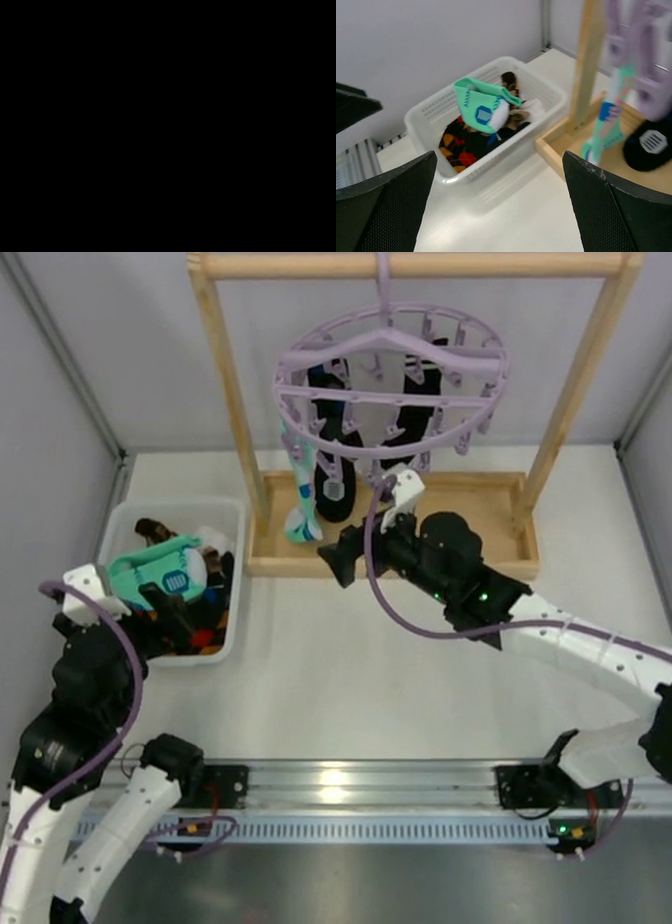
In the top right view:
Identify whether the dropped sock at x=483, y=105 is left or right of the gripper in the image.
Left
How far does the camera sit from the dropped sock at x=483, y=105?
0.501 m
